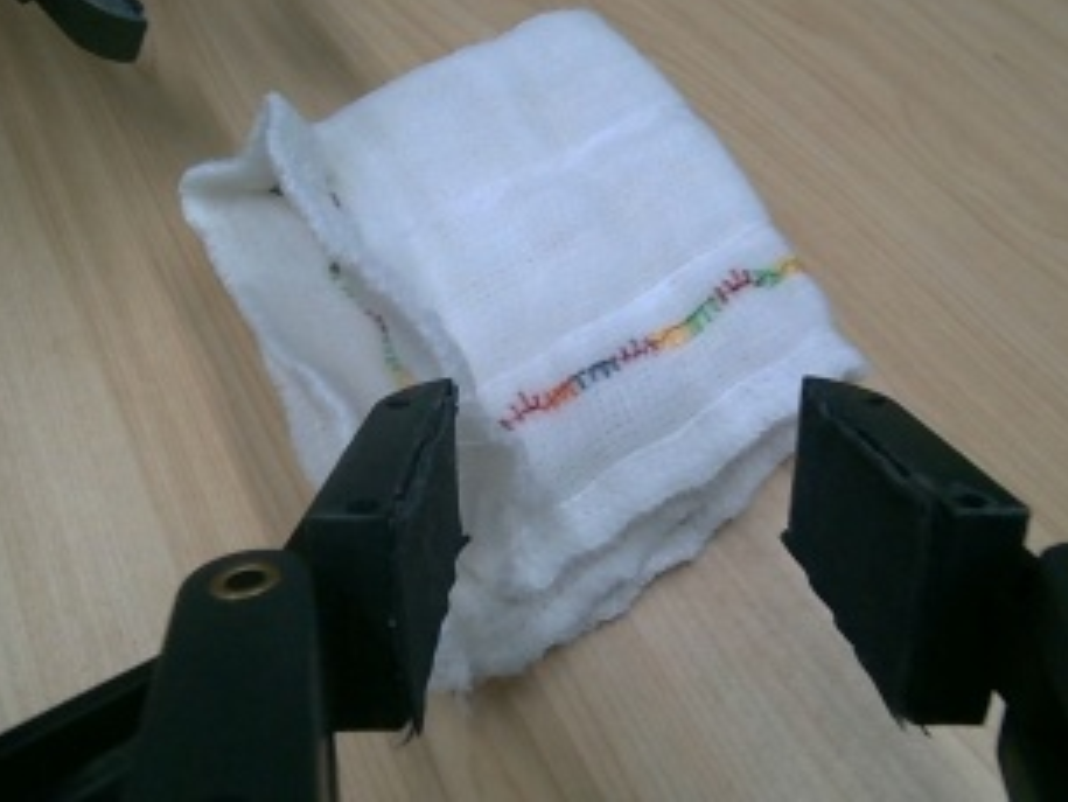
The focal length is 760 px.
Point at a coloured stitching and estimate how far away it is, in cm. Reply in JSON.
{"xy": [544, 401], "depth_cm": 16.3}
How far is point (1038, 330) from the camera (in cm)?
22.1
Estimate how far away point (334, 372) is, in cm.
16.6
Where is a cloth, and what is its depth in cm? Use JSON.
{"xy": [505, 232], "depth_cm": 18.0}
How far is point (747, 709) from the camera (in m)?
0.153
